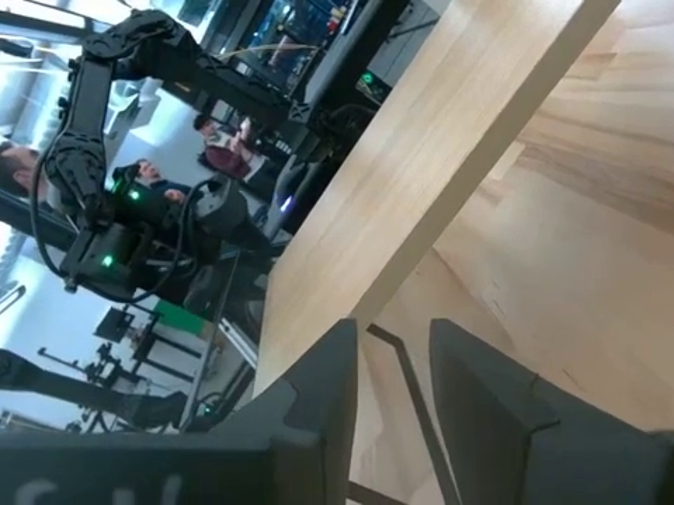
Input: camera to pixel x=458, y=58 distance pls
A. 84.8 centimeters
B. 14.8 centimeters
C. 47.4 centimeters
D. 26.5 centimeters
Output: D
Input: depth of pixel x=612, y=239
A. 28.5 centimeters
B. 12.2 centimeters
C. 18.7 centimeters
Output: A
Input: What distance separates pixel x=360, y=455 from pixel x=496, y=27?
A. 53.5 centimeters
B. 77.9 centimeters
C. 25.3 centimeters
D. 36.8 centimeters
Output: D
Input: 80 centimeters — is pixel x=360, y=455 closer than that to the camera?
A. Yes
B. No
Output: A
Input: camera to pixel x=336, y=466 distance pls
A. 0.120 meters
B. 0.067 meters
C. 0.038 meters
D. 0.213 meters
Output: B
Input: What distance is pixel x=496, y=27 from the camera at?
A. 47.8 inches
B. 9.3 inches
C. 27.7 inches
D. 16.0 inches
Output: B
